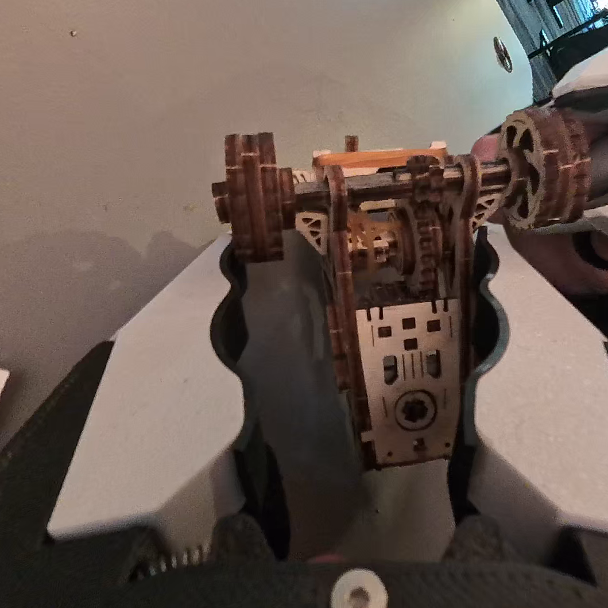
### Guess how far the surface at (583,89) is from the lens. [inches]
4.2 in

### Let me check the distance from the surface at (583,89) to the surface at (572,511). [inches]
4.1 in

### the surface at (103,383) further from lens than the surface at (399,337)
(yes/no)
no

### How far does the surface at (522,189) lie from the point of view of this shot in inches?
4.4 in

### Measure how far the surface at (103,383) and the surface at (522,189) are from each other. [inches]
4.1 in

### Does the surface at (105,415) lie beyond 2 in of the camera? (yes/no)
yes

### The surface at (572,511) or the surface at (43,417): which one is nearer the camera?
the surface at (572,511)

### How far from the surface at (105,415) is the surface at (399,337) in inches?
2.8 in

